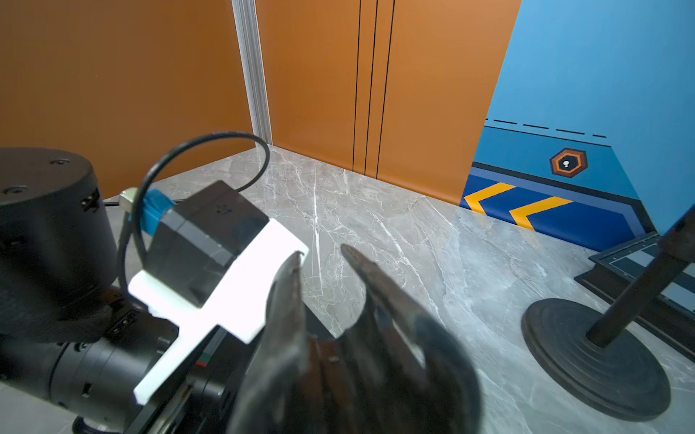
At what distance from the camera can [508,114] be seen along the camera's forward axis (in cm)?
41.4

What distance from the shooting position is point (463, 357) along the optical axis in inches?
2.18

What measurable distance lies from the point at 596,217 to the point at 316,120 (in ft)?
1.984

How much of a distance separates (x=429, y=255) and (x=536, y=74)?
307 millimetres

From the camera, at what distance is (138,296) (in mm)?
84

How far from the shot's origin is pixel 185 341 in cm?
8.9

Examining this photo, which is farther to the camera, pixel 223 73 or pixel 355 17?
pixel 223 73

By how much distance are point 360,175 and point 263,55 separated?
423 millimetres

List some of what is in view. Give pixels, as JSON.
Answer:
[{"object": "clip", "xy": [379, 300]}]

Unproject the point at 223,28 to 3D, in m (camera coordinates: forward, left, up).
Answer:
(0.616, 0.294, 0.434)

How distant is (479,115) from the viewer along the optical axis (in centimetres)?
44.0

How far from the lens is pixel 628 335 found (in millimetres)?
251

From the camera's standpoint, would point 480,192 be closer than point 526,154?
No

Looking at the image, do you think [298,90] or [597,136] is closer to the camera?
[597,136]

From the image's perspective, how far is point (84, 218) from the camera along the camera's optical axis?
0.109 m

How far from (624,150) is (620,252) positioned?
13.9 cm

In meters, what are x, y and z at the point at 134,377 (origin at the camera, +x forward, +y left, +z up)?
(0.113, 0.095, -0.072)

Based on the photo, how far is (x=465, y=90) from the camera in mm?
437
